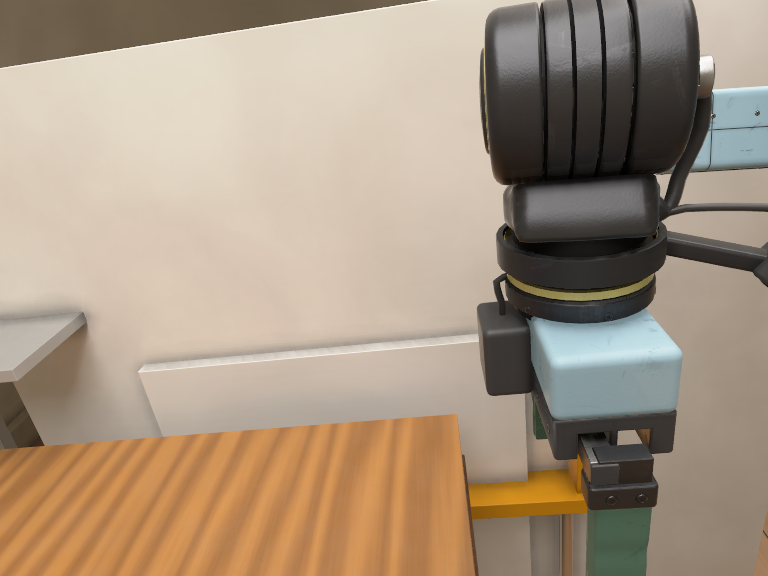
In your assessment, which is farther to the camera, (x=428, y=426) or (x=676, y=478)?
(x=676, y=478)

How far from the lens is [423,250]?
0.90 m

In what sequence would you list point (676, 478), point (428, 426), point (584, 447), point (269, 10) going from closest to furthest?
point (584, 447) < point (428, 426) < point (676, 478) < point (269, 10)

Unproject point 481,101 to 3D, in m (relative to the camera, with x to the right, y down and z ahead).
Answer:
(0.037, -0.070, 0.203)

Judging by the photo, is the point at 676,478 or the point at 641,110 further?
the point at 676,478

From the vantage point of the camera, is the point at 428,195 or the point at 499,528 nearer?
the point at 428,195

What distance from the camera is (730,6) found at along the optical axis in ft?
2.38

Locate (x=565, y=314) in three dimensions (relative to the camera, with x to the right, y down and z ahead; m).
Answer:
(0.074, 0.011, 0.220)

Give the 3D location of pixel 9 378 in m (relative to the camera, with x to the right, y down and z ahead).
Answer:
(-0.563, 0.136, 0.812)

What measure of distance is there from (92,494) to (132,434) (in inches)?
10.59

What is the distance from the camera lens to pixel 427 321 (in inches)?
37.39

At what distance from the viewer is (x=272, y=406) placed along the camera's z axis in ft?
3.33

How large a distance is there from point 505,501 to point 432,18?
0.84m

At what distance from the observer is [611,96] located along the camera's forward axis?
0.18 m

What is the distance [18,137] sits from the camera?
0.85 metres

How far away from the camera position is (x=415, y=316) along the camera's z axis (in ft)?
3.11

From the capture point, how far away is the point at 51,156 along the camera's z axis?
861 mm

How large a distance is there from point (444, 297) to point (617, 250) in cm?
71.9

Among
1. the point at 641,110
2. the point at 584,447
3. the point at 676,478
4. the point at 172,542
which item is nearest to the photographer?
the point at 641,110

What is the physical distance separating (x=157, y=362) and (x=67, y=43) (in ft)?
5.29

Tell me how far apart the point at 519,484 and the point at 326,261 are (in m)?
0.58

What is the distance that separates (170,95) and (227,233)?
0.23 metres

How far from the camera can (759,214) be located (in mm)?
841
